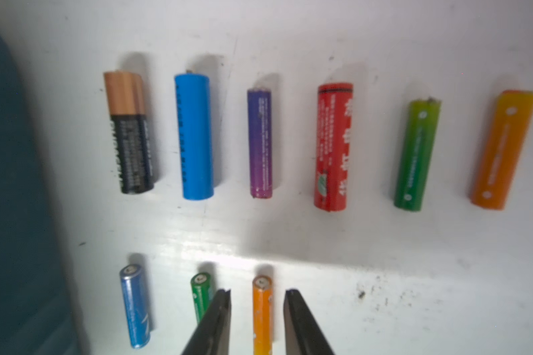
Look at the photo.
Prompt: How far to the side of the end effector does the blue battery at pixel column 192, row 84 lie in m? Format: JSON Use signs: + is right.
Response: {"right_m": -0.024}

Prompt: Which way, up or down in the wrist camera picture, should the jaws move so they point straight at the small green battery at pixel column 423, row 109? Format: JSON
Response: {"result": "up"}

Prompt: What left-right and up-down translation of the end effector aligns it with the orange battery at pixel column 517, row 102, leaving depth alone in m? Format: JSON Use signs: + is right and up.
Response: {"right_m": 0.098, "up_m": 0.073}

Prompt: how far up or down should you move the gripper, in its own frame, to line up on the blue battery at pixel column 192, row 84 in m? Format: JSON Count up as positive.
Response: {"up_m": 0.078}

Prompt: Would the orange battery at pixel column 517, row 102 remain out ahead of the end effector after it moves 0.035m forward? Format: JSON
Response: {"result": false}

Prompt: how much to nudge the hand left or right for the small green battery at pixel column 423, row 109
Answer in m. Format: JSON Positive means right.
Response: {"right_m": 0.065}

